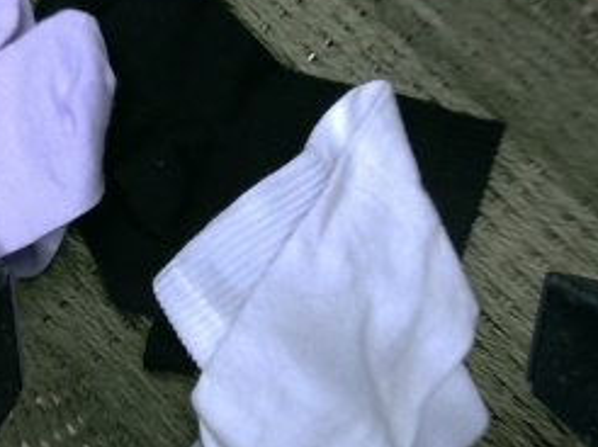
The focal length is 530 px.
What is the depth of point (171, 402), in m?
0.229
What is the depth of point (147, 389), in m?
0.230
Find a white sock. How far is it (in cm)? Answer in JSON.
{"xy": [317, 297], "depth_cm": 17.4}
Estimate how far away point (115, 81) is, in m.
0.209
